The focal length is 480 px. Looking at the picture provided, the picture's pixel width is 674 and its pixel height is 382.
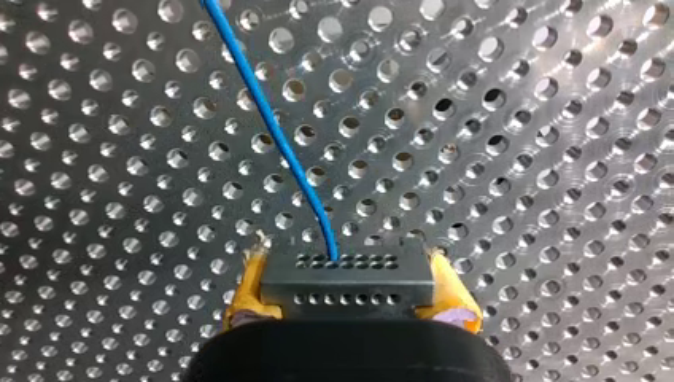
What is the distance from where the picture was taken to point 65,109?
0.21 metres

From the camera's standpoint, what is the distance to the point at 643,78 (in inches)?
7.48

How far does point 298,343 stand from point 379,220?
14.9cm

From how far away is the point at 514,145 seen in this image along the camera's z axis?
206 millimetres

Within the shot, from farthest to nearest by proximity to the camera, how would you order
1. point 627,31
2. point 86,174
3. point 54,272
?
point 54,272, point 86,174, point 627,31

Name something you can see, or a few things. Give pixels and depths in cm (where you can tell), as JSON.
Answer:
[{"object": "dark connector block", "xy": [347, 284], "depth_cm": 11.3}, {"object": "blue cable", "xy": [274, 126]}]

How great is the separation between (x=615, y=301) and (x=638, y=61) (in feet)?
0.39

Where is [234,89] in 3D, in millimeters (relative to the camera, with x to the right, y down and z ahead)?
(-44, -48, 203)

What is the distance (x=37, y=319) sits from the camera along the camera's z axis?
27.1 centimetres

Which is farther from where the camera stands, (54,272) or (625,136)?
(54,272)

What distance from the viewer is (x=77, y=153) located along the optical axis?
8.75 inches

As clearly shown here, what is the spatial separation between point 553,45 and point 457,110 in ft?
0.14

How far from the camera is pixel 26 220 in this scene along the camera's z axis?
24.1 centimetres

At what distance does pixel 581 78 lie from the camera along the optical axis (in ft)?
0.63

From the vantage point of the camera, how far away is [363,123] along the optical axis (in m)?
0.21

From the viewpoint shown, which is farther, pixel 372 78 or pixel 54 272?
pixel 54 272

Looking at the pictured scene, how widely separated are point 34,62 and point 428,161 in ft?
0.57

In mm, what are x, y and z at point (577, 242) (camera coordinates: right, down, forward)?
(112, 18, 226)
